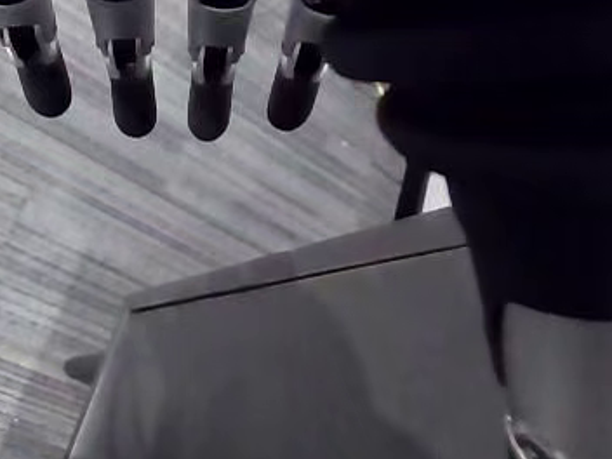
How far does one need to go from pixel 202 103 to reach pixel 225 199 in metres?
0.55

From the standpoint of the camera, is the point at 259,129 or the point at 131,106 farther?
the point at 259,129

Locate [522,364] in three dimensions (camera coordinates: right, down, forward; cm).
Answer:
(3.0, 1.9, 7.9)

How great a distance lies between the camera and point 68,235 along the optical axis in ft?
1.92

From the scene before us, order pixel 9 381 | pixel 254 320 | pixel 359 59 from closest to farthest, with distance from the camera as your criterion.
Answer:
pixel 359 59 < pixel 254 320 < pixel 9 381

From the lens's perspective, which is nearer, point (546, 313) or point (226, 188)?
point (546, 313)

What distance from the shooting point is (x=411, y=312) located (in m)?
0.18

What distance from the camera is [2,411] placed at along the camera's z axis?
0.53 meters

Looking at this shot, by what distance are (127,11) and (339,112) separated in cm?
75.1

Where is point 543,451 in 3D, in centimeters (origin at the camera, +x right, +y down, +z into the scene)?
(3.5, 3.3, 8.5)

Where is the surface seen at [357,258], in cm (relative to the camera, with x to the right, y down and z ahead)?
(2.1, 1.1, 22.1)

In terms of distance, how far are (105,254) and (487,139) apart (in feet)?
2.00

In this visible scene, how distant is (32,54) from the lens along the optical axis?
0.431 ft

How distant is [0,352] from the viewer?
0.53 metres

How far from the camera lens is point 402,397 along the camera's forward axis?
173mm

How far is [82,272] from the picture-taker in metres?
0.59

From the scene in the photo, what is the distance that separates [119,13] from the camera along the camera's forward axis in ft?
0.42

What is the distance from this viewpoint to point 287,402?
0.720 ft

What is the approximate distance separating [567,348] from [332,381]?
0.456 feet

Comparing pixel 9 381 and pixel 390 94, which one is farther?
pixel 9 381

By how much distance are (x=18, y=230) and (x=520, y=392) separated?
590mm

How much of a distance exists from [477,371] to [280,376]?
0.10m

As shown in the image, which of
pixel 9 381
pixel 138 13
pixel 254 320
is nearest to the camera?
pixel 138 13
